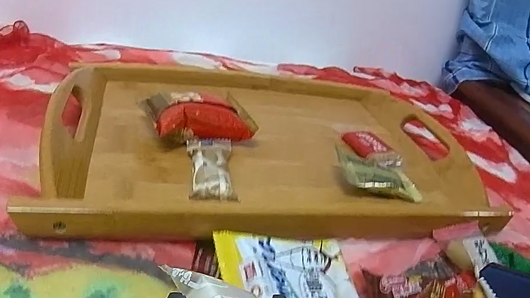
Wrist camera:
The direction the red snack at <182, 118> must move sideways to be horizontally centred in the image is right.
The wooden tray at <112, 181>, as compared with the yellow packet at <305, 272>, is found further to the left in the image.
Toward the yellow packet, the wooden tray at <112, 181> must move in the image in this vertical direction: down.
